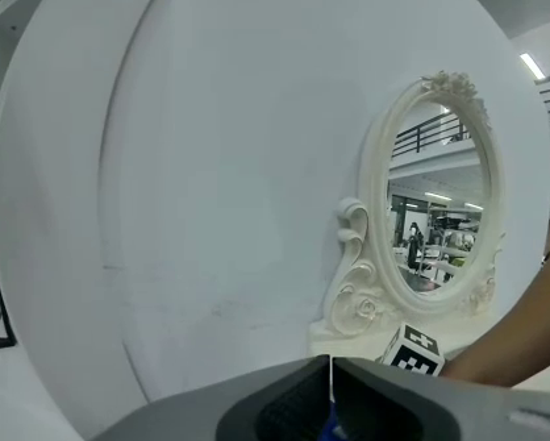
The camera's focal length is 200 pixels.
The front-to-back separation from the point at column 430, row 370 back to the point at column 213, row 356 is 0.29 m.
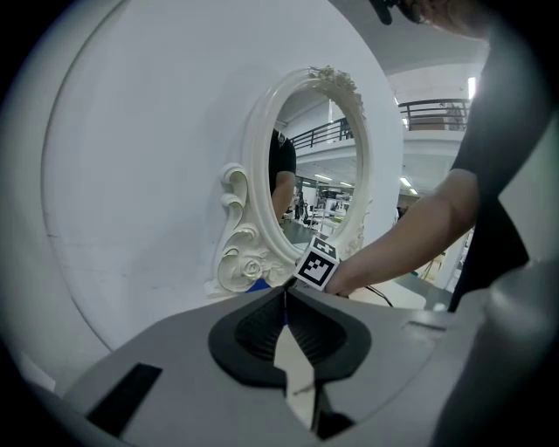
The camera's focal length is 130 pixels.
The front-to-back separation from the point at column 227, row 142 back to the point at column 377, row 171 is 0.30 m.
